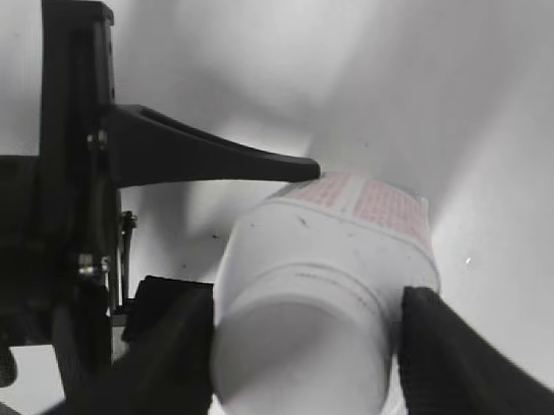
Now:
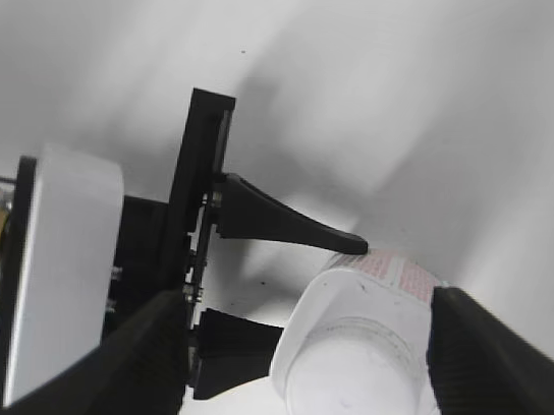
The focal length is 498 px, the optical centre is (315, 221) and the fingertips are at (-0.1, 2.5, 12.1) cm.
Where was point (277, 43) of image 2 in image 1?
out of view
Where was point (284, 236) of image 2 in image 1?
[209, 172]
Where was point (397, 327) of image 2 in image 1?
[354, 267]
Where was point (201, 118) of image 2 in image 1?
[62, 39]
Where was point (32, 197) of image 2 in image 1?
out of view
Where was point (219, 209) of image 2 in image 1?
[107, 151]
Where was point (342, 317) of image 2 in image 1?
[279, 266]
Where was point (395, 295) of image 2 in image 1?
[348, 225]
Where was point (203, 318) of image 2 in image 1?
[140, 290]
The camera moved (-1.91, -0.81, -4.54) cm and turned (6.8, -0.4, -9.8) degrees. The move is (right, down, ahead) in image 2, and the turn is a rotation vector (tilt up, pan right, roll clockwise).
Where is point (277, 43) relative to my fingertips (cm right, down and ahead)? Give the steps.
In image 1: out of view, so can't triangulate
Estimated depth ≈ 25.7 cm
Right of the camera = (x - centre x) × depth / focal length = (277 - 315) × 25.7 / 498 = -2.0 cm
Down from the camera = (y - centre y) × depth / focal length = (43 - 221) × 25.7 / 498 = -9.2 cm
Offset = (right, down, depth) - fingertips = (-2.0, -9.2, 25.7) - (-0.1, 2.5, 12.1) = (-1.9, -11.7, 13.6) cm
Is that point where the fingertips would close? no
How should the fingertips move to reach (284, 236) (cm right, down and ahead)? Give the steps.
In image 1: (209, 172)
Lens distortion: small
With the camera's turn undone = (209, 172) rotated by (-6.8, 0.4, 9.8) degrees = (218, 214)
Shift in x = 218 - 284 = -66 px
Pixels from centre = 218 - 315 = -97 px
Depth = (focal length × move right - pixels from centre × move ahead) / shift = (498 × (-1.91) - (-97) × (-4.54)) / (-66) = (-951.18 - 440.38) / (-66) = -1391.56 / (-66) = 21.1 cm
Right of the camera = (x - centre x) × depth / focal length = (284 - 315) × 21.1 / 498 = -1.3 cm
Down from the camera = (y - centre y) × depth / focal length = (236 - 221) × 21.1 / 498 = 0.6 cm
Offset = (right, down, depth) - fingertips = (-1.3, 0.6, 21.1) - (-0.1, 2.5, 12.1) = (-1.2, -1.9, 9.0) cm
Is that point where the fingertips would close? no
